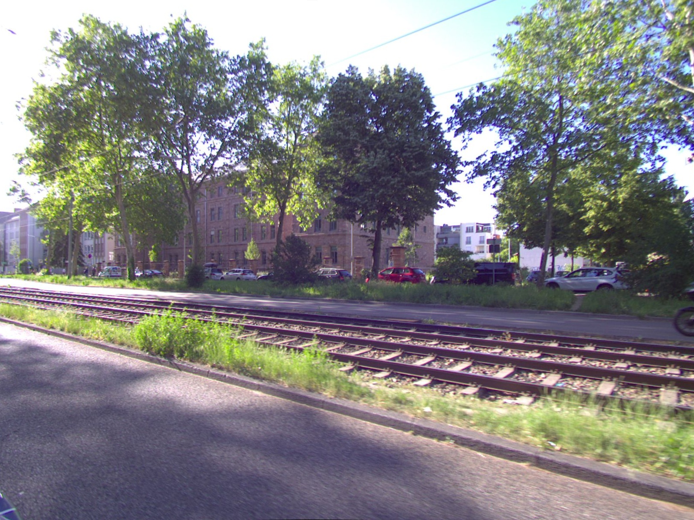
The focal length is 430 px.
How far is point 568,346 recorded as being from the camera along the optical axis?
9.26 metres

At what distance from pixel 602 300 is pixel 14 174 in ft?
247

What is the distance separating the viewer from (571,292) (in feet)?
70.1

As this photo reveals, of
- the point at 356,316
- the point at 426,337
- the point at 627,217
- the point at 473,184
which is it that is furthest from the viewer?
the point at 627,217

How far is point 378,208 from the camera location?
25.1 meters

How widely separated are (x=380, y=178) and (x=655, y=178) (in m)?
22.2

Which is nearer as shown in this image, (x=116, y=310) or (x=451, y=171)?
(x=116, y=310)

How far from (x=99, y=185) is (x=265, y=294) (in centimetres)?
2772

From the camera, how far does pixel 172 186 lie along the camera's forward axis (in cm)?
4102

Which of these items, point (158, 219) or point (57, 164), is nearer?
point (57, 164)

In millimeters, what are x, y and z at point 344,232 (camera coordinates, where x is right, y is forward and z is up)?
(-368, 49080, 3024)

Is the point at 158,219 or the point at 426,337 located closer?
the point at 426,337

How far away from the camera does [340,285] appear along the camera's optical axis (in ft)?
85.3

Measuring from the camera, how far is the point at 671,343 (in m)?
9.10

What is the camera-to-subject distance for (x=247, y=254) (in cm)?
6710

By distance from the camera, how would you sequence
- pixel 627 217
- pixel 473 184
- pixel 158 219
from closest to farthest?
1. pixel 473 184
2. pixel 627 217
3. pixel 158 219

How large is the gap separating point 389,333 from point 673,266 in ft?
46.0

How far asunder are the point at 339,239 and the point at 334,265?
3.09 metres

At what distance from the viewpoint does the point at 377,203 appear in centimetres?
2640

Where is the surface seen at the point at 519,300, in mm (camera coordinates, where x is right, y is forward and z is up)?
(6836, 17786, -1562)

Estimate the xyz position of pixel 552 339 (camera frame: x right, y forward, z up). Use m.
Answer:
(4.58, 10.06, -1.73)

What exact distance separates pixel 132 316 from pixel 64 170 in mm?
21811

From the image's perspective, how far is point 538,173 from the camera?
2682 centimetres
